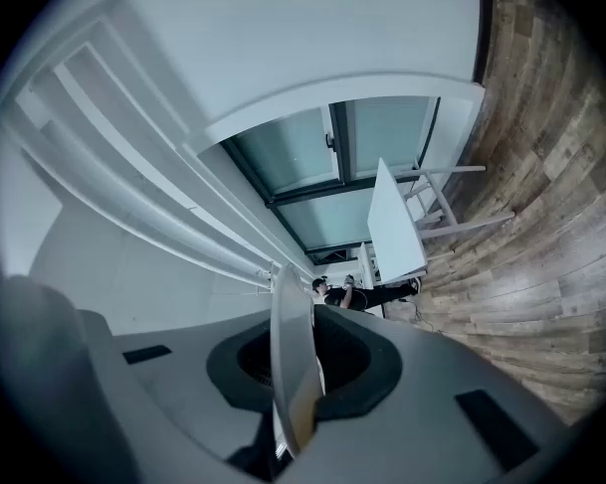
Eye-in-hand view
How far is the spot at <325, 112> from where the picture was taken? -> Approx. 83.5 cm
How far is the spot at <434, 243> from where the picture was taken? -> Approx. 132.2 cm
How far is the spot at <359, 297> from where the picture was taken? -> Approx. 185.9 cm
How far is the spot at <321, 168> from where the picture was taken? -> Approx. 130.4 cm
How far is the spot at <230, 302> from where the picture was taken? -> Approx. 252.2 cm
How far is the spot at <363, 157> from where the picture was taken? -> Approx. 118.4 cm
